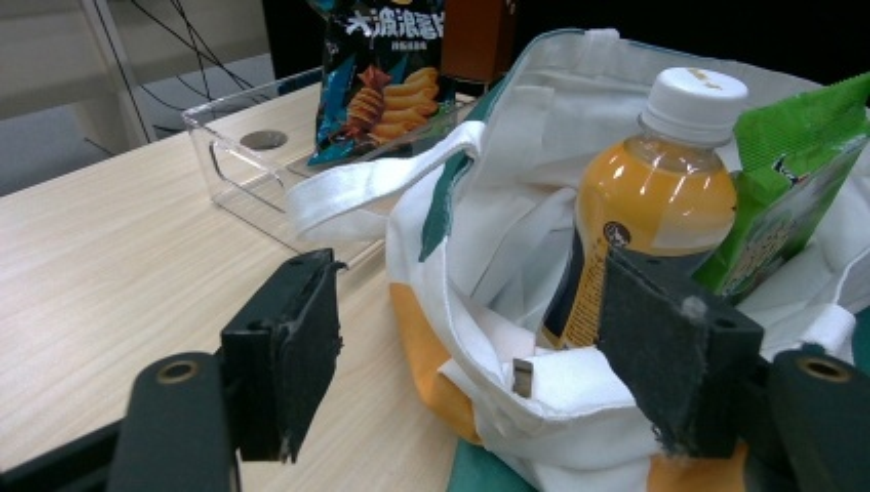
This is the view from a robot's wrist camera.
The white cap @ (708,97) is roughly 0.029 m across.
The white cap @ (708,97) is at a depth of 0.146 m.
